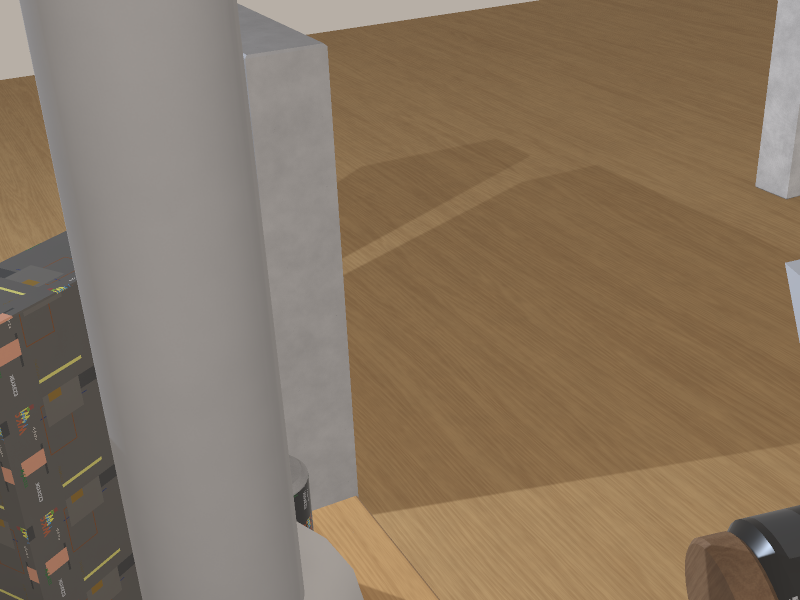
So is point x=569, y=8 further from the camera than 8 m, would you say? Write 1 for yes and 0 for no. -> 0
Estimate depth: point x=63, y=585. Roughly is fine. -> 0.6 m.
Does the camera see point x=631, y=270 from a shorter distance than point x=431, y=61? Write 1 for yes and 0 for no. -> 1
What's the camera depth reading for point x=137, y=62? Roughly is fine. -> 0.4 m.
